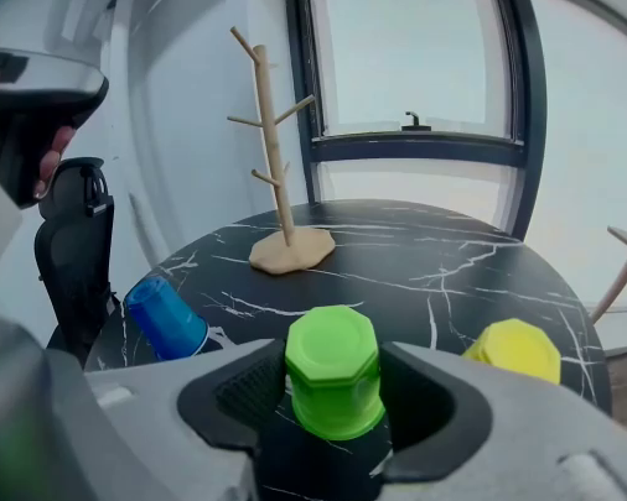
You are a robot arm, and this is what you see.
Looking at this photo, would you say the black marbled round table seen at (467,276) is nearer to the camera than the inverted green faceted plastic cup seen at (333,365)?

No

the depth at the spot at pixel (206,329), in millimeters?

198 millimeters

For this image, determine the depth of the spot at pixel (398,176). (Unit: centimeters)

72.6 centimeters

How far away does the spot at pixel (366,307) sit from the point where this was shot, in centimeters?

19.9 centimeters

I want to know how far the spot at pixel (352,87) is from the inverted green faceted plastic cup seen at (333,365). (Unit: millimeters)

944 millimeters

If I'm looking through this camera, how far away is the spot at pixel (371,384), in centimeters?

9.1 centimeters

